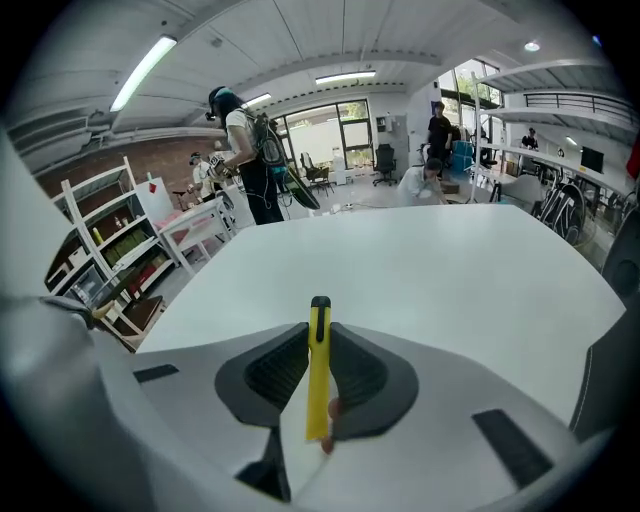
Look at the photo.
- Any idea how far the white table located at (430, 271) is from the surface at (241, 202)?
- Approximately 450 centimeters
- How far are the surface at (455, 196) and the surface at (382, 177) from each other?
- Approximately 200 centimeters
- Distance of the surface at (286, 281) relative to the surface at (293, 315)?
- Approximately 5 centimeters
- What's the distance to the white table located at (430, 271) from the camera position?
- Approximately 16 centimeters
